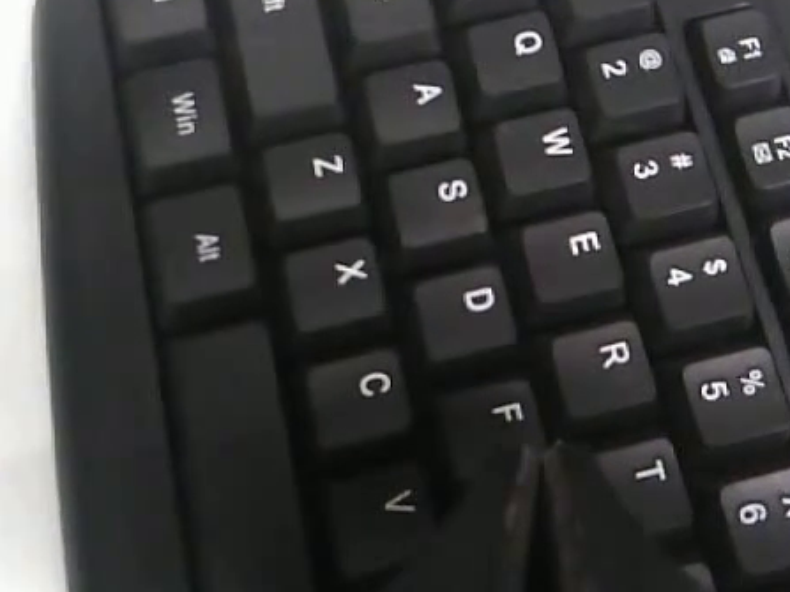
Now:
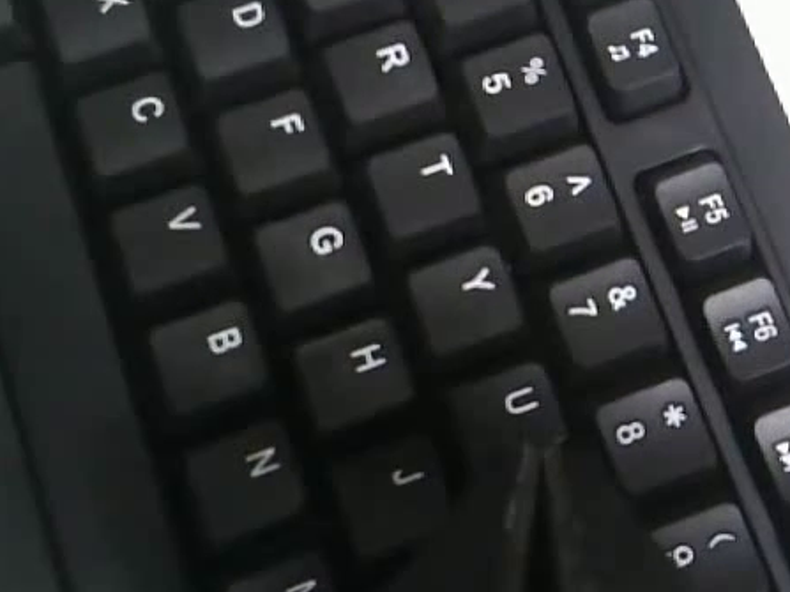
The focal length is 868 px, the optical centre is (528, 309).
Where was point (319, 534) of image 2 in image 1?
out of view
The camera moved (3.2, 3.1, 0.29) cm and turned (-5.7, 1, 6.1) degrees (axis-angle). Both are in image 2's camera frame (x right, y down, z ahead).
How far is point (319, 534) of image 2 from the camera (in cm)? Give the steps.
In image 1: out of view, so can't triangulate
Depth by eye ≈ 12.4 cm
